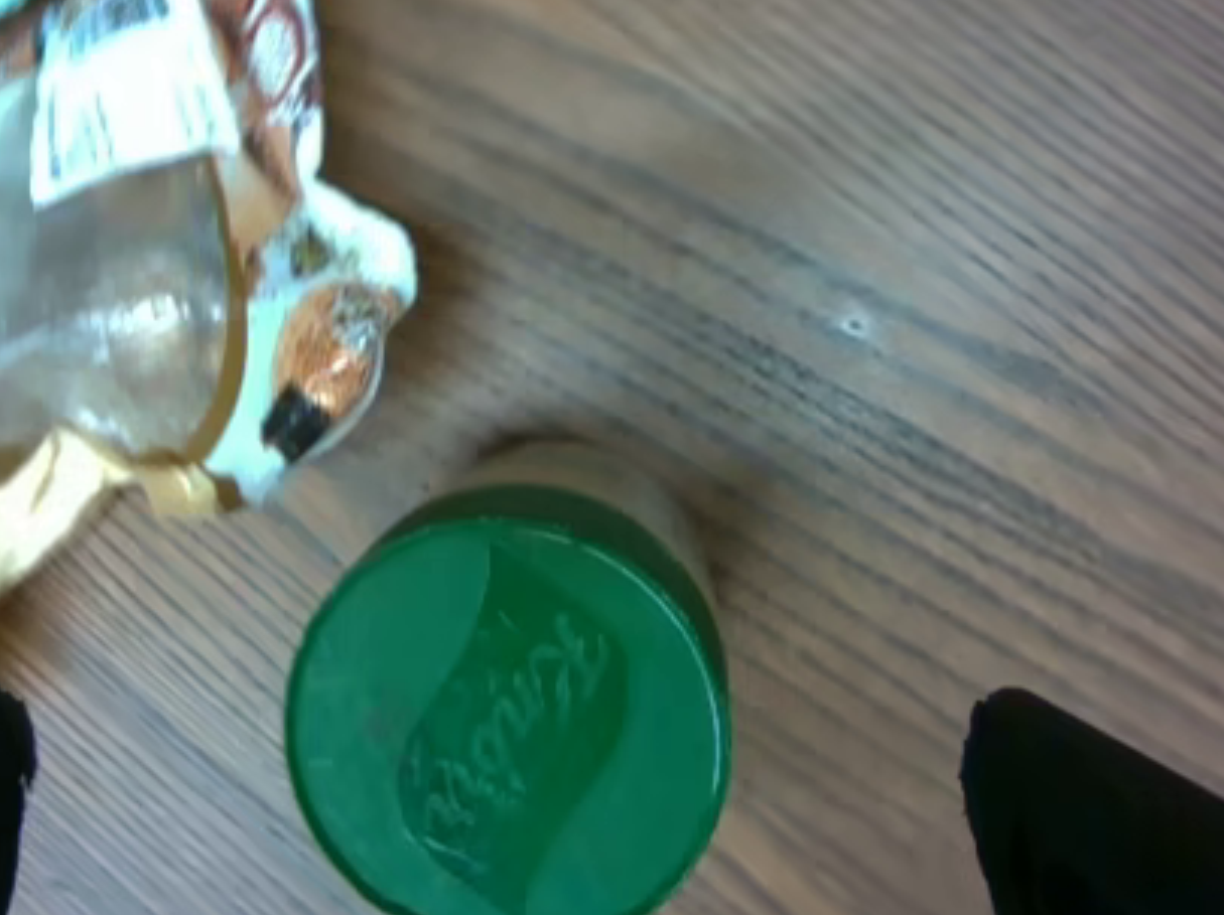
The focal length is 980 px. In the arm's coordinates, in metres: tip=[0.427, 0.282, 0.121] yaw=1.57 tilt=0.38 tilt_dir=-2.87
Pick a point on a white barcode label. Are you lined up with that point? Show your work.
White barcode label: pixel (134, 98)
Spot straight below the gripper: (546, 622)
Offset right in the image: about -0.084 m
Offset up in the image: about 0.082 m
Image right, in the arm's axes = (cos(yaw), sin(yaw)) = (cos(1.57), sin(1.57)) = (0.001, 1.000)
Image up, in the arm's axes = (-sin(yaw), cos(yaw)) = (-1.000, 0.001)
Move = offset right * image right + offset up * image up = -0.084 * (0.001, 1.000) + 0.082 * (-1.000, 0.001) = (-0.082, -0.084) m
Target = tip + move = (0.427, 0.282) + (-0.082, -0.084) = (0.345, 0.198) m
Distance to move = sqrt((-0.082)^2 + (-0.084)^2) = 0.117 m
Lined up (within 0.02 m)? 0.117 >= 0.02, so no
